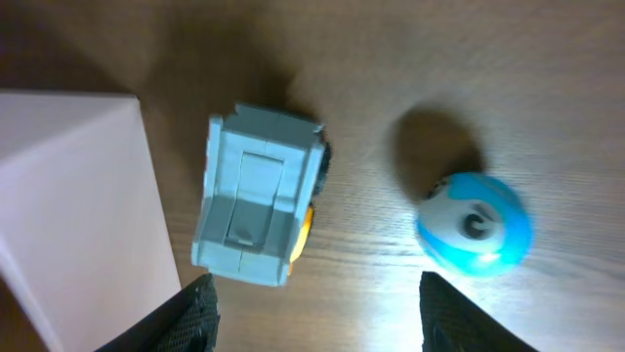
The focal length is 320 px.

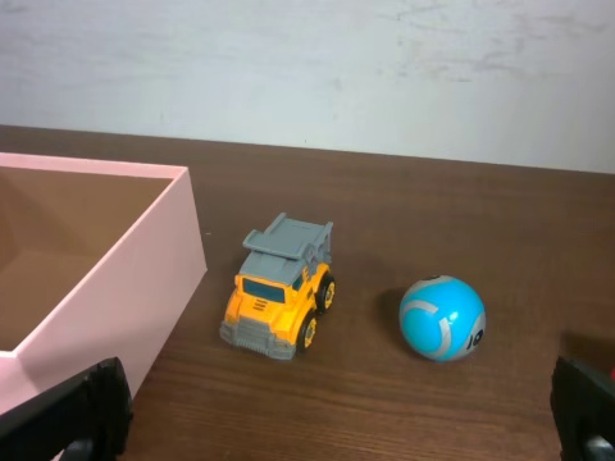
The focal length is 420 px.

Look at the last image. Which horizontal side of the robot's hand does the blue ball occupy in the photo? Right
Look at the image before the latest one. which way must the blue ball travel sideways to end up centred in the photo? Left
